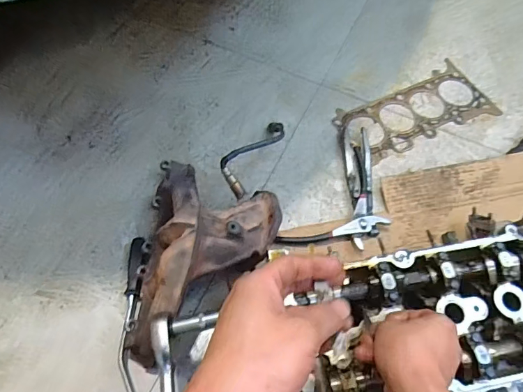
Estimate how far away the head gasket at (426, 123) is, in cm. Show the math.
Endpoints: (340, 151), (486, 95)
Real size ≈ 31.0 cm
Size in pixels = √((486 − 340)² + (151 − 95)²) = 156 px
Focal length ≈ 400 px
Distance = focal length × real size / size in pixels = 400 × 31.0 / 156 = 79.5 cm
